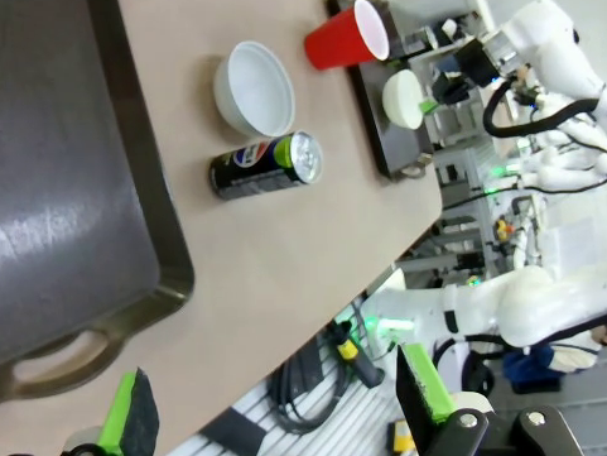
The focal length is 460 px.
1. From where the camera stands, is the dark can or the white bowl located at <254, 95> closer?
dark can
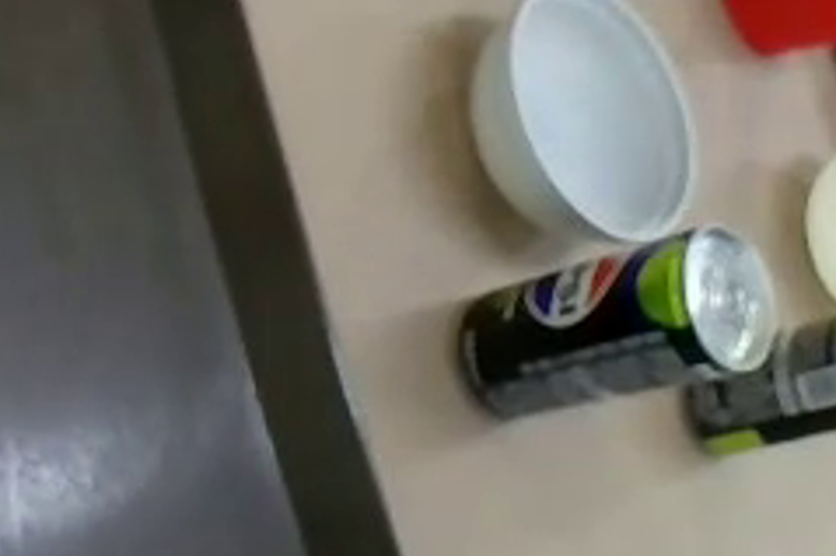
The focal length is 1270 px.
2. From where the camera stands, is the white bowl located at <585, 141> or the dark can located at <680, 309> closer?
dark can
